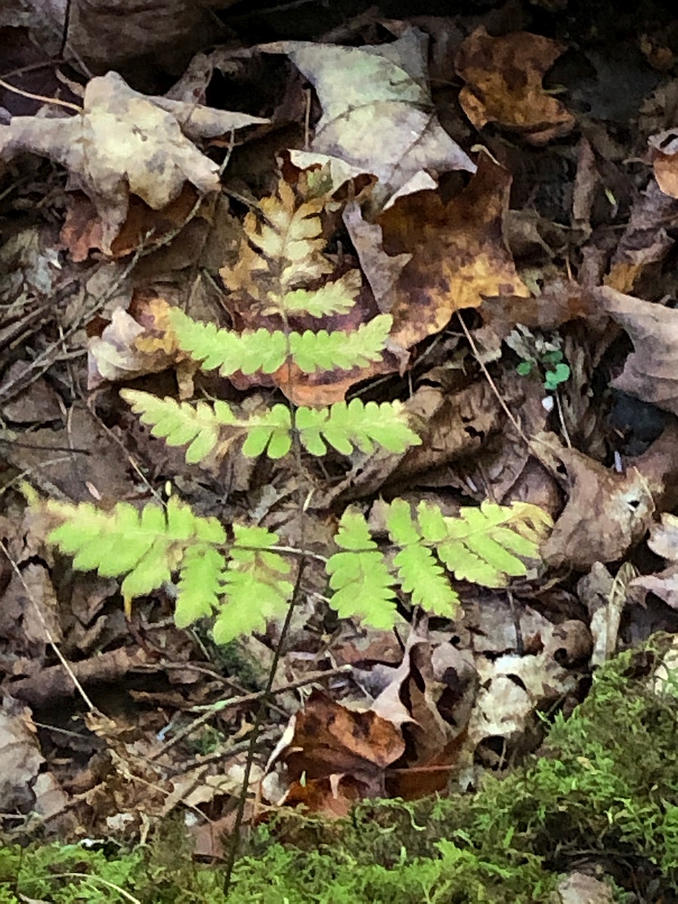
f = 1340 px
> How far off is the thin twig at 242,701 from whoever took this picture? (in cm)
50.0 cm
> So how far away from us is the surface at 45,462 in this picture? (in cm)
59.3 cm
> What is the depth value of the surface at 82,604? (in cm)
56.2 cm
